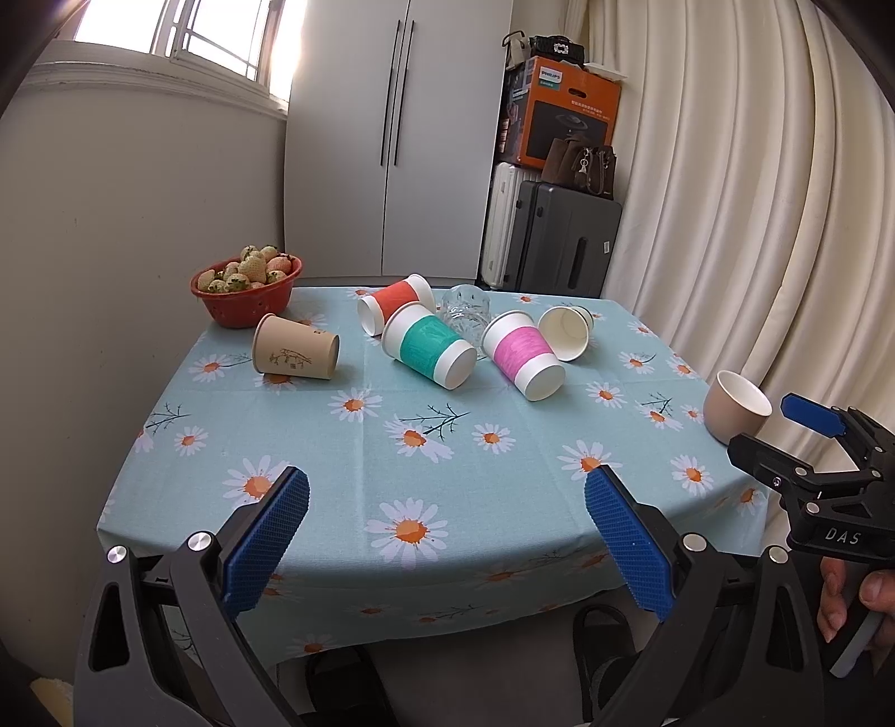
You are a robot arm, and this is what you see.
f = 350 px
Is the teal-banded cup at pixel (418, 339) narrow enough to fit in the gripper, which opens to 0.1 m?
Yes
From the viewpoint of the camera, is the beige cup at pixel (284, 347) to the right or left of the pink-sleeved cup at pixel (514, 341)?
Left
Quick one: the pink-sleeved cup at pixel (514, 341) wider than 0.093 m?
No
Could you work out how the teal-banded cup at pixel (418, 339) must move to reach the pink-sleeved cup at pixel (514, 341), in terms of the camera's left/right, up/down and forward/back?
Right by 0.106 m; down by 0.001 m; forward by 0.015 m
